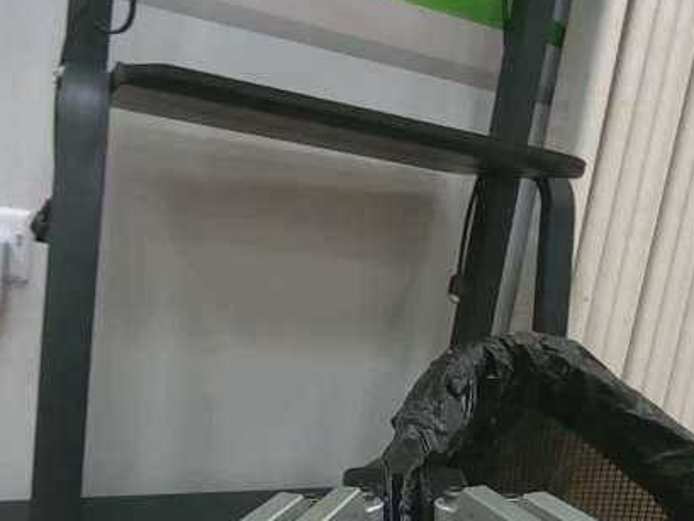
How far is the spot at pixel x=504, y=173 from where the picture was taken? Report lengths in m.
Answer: 0.828 metres or so.
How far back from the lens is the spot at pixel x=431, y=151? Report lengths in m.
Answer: It's roughly 0.712 metres from the lens.
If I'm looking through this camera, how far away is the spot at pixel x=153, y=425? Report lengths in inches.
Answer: About 35.0 inches.
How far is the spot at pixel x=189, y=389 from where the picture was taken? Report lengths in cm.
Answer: 90.1 centimetres, roughly.
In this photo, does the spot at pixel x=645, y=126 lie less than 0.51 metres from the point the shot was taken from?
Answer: No
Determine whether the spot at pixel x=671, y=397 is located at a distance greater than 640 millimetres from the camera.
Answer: Yes
